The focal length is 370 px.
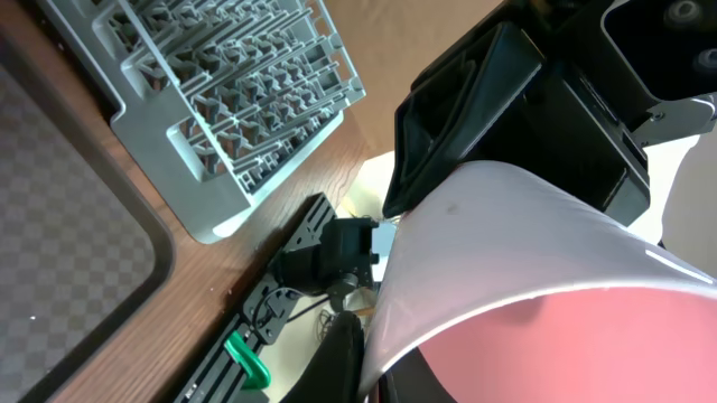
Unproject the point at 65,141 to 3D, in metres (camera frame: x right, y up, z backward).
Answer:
(-0.271, 0.056, -0.330)

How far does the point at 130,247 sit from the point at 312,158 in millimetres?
403

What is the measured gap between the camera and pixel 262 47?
641 mm

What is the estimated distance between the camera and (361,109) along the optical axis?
94.2 centimetres

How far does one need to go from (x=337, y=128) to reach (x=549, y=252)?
82.0 cm

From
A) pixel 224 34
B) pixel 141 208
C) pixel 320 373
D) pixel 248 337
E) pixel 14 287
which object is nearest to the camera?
pixel 320 373

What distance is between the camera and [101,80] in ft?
1.147

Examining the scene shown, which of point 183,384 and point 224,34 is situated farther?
point 224,34

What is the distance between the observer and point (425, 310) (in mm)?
62

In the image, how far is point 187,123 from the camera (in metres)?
0.359

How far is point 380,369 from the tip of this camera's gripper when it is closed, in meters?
0.031

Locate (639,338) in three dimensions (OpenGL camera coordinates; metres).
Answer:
(0.073, -0.036, -0.095)

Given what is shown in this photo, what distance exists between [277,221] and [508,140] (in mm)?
456

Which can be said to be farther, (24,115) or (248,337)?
(248,337)

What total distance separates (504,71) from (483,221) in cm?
7.8

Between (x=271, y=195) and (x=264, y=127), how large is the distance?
0.110 metres

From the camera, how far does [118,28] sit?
0.330m

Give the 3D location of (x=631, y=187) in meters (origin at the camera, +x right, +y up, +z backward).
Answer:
(0.112, 0.006, -0.149)

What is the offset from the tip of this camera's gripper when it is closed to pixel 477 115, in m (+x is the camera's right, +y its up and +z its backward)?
(0.043, 0.065, -0.035)

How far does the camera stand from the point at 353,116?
3.132ft

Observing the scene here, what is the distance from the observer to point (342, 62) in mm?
784

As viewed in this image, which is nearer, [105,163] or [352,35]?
[105,163]

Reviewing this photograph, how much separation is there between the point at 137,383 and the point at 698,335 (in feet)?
1.310

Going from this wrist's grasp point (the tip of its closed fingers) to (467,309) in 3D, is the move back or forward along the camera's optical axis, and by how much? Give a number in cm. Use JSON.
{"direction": "back", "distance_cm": 3.9}

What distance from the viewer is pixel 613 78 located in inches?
5.59

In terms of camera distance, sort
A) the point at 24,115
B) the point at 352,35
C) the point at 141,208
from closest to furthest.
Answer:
1. the point at 24,115
2. the point at 141,208
3. the point at 352,35

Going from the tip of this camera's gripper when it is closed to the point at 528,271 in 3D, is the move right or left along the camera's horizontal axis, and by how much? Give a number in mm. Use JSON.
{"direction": "right", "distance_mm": 27}
